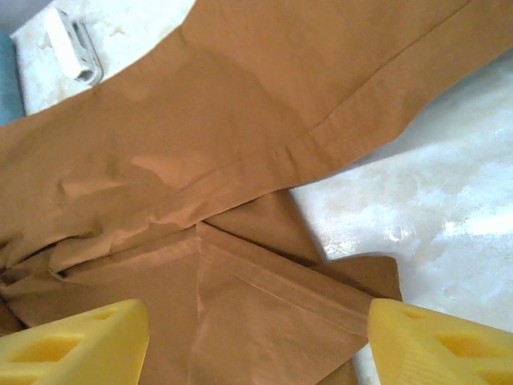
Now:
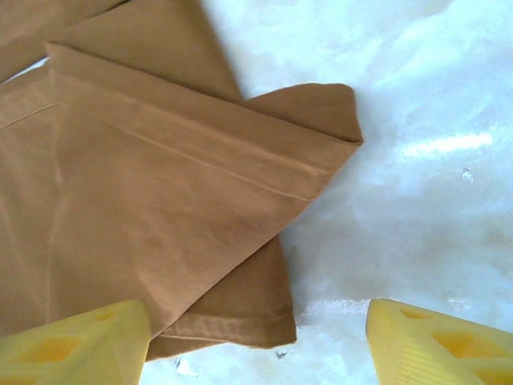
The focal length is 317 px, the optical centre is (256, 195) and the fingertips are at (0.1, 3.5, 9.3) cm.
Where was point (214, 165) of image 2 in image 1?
[307, 310]
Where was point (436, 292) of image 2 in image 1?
out of view
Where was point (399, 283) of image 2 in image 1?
out of view
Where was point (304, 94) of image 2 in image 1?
[365, 263]
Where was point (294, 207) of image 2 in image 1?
[360, 341]
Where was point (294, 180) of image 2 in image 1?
[359, 325]
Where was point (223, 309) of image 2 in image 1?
out of view
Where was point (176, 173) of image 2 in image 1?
[282, 313]
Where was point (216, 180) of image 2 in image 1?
[309, 319]
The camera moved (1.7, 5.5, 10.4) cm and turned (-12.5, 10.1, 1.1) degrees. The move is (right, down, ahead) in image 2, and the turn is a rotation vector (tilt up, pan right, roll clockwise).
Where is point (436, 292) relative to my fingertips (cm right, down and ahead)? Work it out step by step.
Same point in image 1: out of view, so can't triangulate
Depth ≈ 15.7 cm
Right of the camera = (x - centre x) · depth / focal length = (436 - 256) · 15.7 / 317 = 8.9 cm
Down from the camera = (y - centre y) · depth / focal length = (292 - 195) · 15.7 / 317 = 4.8 cm
From the fingertips = (right, down, depth) - fingertips = (8.9, 4.8, 15.7) - (0.1, 3.5, 9.3) = (8.8, 1.3, 6.4) cm
If I closed now, would that point be between the fingertips? no
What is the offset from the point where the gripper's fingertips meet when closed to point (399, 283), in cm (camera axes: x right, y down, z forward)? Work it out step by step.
Same point in image 1: out of view, so can't triangulate
Depth ≈ 16.2 cm
Right of the camera = (x - centre x) · depth / focal length = (399 - 256) · 16.2 / 317 = 7.3 cm
Down from the camera = (y - centre y) · depth / focal length = (283 - 195) · 16.2 / 317 = 4.5 cm
From the fingertips = (right, down, depth) - fingertips = (7.3, 4.5, 16.2) - (0.1, 3.5, 9.3) = (7.2, 1.0, 6.9) cm
If I closed now, would that point be between the fingertips? no
